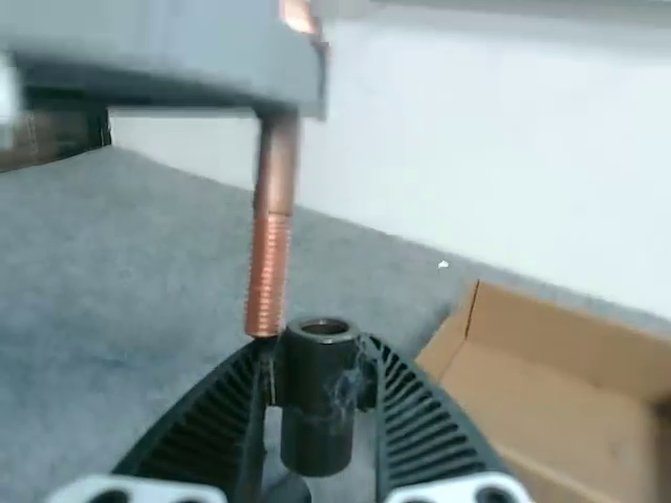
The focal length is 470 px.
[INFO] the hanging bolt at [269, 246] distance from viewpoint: 11.5 centimetres.
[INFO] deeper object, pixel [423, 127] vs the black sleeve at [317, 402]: Pixel [423, 127].
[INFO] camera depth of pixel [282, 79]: 10.7 centimetres.
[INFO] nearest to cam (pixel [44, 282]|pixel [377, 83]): Pixel [44, 282].
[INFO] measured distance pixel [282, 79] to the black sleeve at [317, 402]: 7.5 centimetres.
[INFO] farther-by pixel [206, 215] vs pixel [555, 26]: 15.5 centimetres.
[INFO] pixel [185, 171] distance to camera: 66.8 centimetres.
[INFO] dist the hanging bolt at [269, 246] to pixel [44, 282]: 36.3 centimetres.
